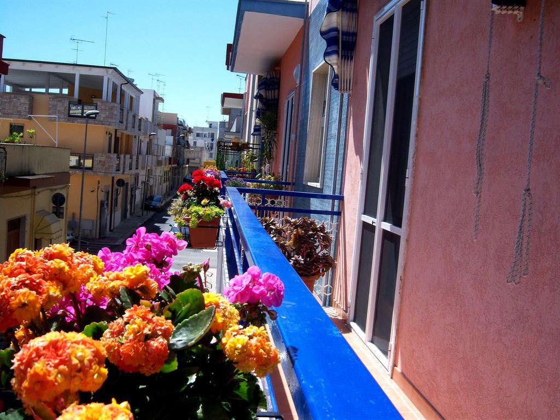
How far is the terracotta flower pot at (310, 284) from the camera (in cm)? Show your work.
Edge pixels: (300, 276), (320, 276)
Actual size ≈ 19.6 cm
Size in pixels = 320 − 300 = 20 px
Focal length ≈ 510 px
Depth = focal length × actual size / size in pixels = 510 × 19.6 / 20 = 499.8 cm
